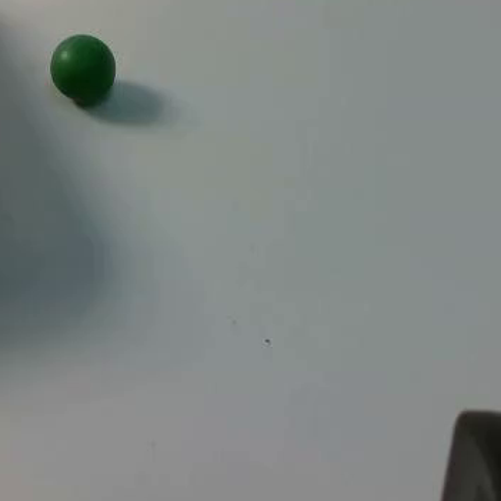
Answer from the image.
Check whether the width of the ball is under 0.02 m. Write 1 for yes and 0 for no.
0
